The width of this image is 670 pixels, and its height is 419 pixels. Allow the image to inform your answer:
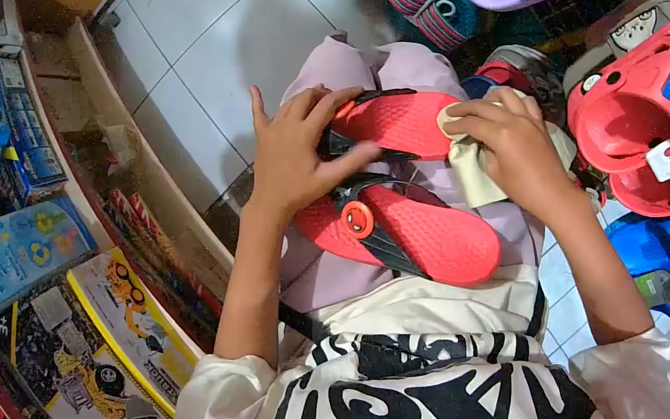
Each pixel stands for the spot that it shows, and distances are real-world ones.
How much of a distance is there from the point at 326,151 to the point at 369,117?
0.241 feet

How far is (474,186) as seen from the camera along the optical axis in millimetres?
296

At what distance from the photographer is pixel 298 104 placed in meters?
0.303

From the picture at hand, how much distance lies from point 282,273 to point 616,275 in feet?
1.169

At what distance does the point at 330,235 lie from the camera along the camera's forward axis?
341 millimetres

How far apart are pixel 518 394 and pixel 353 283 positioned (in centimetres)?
20.9

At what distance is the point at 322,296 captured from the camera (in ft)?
1.164

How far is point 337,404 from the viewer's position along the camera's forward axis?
0.204 meters

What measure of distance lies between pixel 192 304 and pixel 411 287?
0.452 meters

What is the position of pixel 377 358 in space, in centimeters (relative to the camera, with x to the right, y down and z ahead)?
(3.3, 12.6, 26.3)

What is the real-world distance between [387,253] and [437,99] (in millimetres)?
169

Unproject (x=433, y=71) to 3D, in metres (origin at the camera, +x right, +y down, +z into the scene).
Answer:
(0.108, -0.161, 0.350)

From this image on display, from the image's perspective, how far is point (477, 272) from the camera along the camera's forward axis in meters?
0.288

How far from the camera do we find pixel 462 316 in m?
0.306

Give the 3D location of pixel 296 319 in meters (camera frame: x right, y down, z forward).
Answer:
(-0.047, 0.126, 0.373)

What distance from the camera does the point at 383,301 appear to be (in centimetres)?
34.4

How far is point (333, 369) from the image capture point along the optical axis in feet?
0.846

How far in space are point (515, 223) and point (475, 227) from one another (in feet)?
0.259
